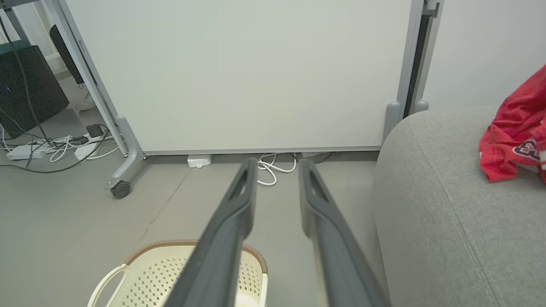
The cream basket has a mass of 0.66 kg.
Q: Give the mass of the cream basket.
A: 0.66 kg
Q: The seat @ <450, 215> or the basket @ <162, 246>: which one is farther away from the camera?
A: basket
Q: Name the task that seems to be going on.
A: possibly putting the red cloth in the basket
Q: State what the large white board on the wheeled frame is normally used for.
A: writing and drawing on
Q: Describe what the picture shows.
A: A two-fingered gripper points over a grey floor towards a wheeled white board, with a cream basket below, a grey upholstered seat with red fabric on it to the right, and cables on the floor.
